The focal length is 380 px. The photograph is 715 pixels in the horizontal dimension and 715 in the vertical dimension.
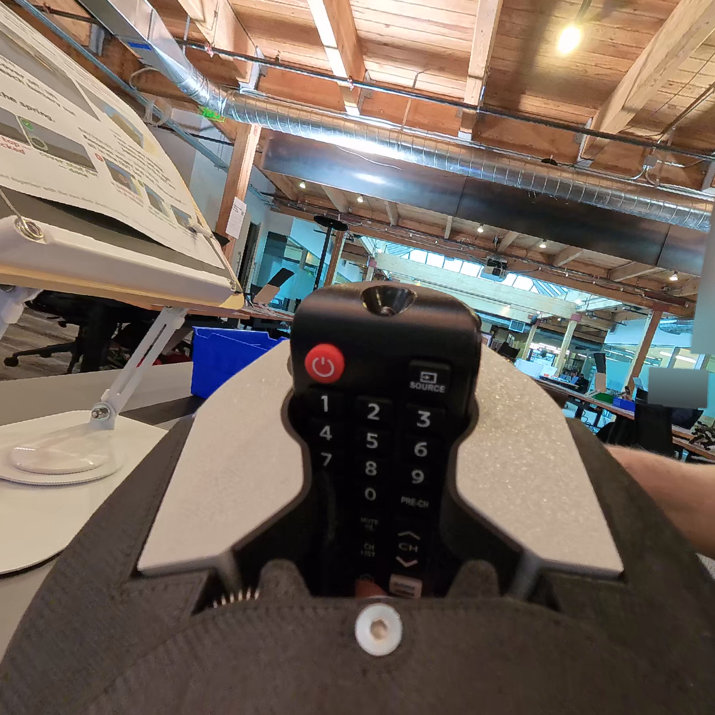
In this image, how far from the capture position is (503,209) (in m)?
4.24

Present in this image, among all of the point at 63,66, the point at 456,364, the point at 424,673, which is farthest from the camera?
the point at 63,66

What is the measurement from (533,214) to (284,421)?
485.1 cm

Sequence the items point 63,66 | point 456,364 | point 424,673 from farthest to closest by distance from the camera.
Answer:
point 63,66
point 456,364
point 424,673

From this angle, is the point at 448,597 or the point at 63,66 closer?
the point at 448,597

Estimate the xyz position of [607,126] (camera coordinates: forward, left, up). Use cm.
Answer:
(317.9, -215.8, 197.0)

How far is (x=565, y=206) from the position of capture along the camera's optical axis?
4128mm

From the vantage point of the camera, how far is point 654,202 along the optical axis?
3.42m

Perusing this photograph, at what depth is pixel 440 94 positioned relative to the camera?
4022mm

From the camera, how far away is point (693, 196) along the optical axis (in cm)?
335.2

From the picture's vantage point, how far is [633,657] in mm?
46

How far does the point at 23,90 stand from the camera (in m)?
0.27

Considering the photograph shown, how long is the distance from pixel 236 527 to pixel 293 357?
0.04 m

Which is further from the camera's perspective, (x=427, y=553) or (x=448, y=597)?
(x=427, y=553)

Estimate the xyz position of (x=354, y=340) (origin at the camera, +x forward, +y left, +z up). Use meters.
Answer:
(0.083, 0.000, 0.003)

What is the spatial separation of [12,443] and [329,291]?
370 mm

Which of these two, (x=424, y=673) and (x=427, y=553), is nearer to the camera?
(x=424, y=673)

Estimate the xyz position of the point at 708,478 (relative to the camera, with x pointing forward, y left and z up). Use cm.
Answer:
(35.5, -35.7, -12.4)

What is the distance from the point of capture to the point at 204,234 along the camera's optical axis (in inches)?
17.00

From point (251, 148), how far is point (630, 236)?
4387mm

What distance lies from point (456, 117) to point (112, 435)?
4657 mm

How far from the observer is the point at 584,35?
283.4 cm

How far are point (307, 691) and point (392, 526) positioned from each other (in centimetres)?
5.5
